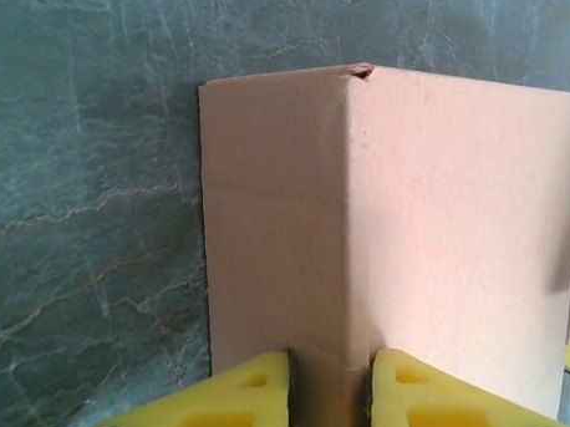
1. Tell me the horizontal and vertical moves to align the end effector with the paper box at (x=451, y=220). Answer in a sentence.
Getting the TCP in line with the paper box at (x=451, y=220) takes 2.7 centimetres right and 2.0 centimetres up.
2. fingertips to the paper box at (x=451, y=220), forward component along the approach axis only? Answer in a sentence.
For the fingertips to be even with the paper box at (x=451, y=220), the arm must advance 2.6 centimetres.
